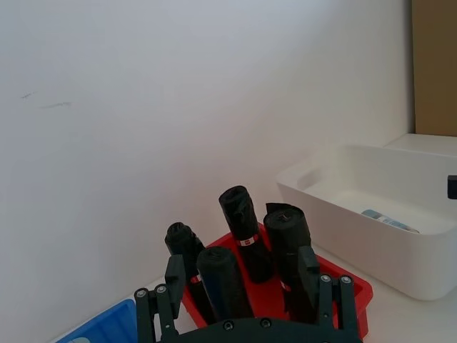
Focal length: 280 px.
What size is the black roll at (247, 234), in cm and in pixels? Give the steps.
Actual size ≈ 15.8 cm
Edge pixels: (230, 188), (265, 280)
Size in pixels = √((265 - 230)² + (280 - 188)²) = 98 px
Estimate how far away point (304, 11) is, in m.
0.60
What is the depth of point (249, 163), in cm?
59.9
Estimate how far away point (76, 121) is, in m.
0.43
